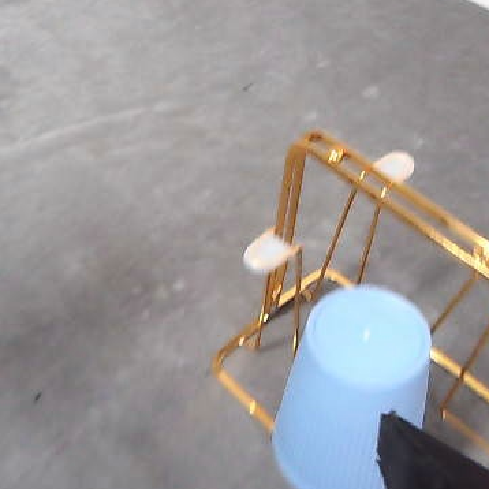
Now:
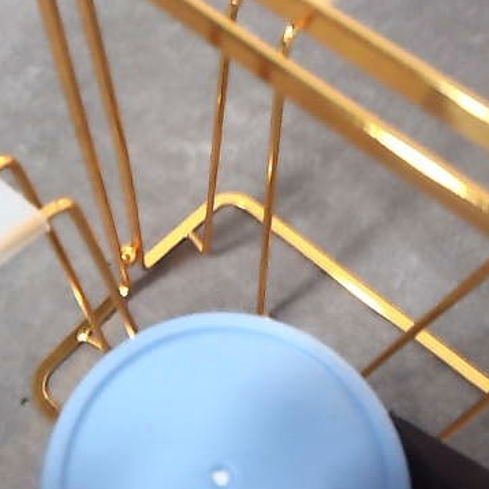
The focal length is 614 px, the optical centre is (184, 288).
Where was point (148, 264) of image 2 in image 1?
[279, 304]
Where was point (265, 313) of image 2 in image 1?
hidden
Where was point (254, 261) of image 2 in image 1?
hidden
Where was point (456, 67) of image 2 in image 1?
[462, 210]
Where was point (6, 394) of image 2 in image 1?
[197, 368]
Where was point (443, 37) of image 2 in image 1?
[454, 193]
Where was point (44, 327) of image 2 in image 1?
[218, 334]
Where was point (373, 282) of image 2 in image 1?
hidden
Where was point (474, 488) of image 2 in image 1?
on the gripper
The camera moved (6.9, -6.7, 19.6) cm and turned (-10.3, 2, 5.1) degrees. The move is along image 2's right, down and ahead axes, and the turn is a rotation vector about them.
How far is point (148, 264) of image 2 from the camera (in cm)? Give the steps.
Same point in image 1: (279, 304)
Lens distortion: small
Without the rotation = (279, 304) rotated by (10.3, -2, -5.1) degrees = (254, 186)
Shift in x = 254 - 148 = 106 px
Pixels from centre = 254 - 184 = 70 px
Depth = (focal length * move right - pixels from centre * move ahead) / shift = (614 * 6.9 - 70 * 19.6) / 106 = (4236.6 - 1372) / 106 = 2864.6 / 106 = 27.0 cm
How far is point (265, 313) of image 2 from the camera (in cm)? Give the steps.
Same point in image 1: hidden, so can't triangulate
Depth ~ 25.9 cm
